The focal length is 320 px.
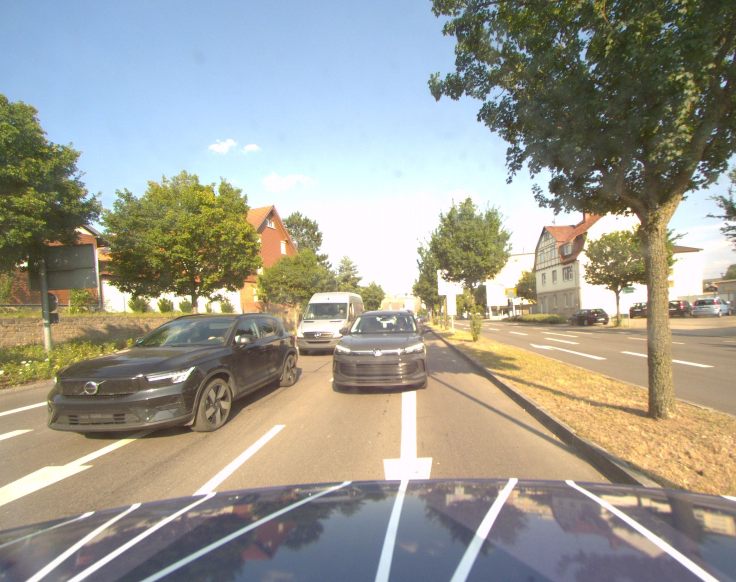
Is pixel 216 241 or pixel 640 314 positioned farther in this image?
pixel 640 314

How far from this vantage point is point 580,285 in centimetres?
3121

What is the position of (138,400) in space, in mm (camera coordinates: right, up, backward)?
(-2545, -1243, -3857)

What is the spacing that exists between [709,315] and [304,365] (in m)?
30.8

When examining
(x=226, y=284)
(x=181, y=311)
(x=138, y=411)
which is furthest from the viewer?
(x=181, y=311)

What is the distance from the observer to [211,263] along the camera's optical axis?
17727 mm

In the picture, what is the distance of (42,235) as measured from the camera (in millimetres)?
9471

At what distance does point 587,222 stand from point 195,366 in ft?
18.5

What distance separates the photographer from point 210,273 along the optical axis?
19.7 metres

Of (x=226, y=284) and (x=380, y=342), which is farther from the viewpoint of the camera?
(x=226, y=284)

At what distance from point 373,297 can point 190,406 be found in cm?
4680

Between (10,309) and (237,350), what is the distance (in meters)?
22.6

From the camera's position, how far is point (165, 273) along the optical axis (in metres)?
15.7

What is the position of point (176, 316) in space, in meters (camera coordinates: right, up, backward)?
(-13.84, -1.98, -25.47)

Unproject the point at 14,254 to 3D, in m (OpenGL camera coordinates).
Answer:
(-8.65, 0.84, -9.22)

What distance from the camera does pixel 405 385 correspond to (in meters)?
5.49

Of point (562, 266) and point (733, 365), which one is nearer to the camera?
point (733, 365)

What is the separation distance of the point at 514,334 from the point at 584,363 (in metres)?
12.1

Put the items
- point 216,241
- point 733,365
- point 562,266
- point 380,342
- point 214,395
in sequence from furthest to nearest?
1. point 562,266
2. point 216,241
3. point 733,365
4. point 380,342
5. point 214,395

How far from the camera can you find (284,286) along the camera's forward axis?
26.1 m

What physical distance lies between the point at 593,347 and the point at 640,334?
8.32 m

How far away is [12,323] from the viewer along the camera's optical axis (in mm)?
17538

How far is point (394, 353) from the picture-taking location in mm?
5687
